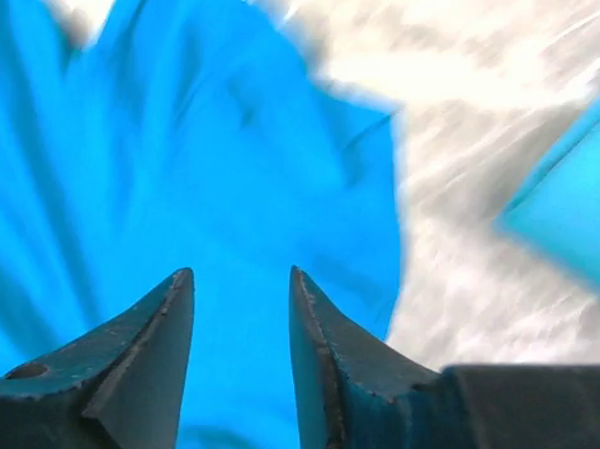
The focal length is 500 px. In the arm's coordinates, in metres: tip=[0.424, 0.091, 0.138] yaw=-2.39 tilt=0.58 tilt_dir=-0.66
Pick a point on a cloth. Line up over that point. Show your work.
Cloth: pixel (32, 178)
Spot straight below the gripper: (275, 182)
Offset right in the image ≈ -0.139 m
Offset up in the image ≈ 0.000 m
Image right, in the arm's axes = (cos(yaw), sin(yaw)) = (cos(-2.39), sin(-2.39)) = (-0.731, -0.683)
Image up, in the arm's axes = (-sin(yaw), cos(yaw)) = (0.683, -0.731)
Move = offset right · image right + offset up · image up = -0.139 · (-0.731, -0.683) + 0.000 · (0.683, -0.731) = (0.102, 0.095) m
Target = tip + move = (0.424, 0.091) + (0.102, 0.095) = (0.526, 0.186) m
Length of the move = √(0.102² + 0.095²) = 0.139 m
Lined up before the move (within 0.02 m)? 0.139 ≥ 0.02, so no
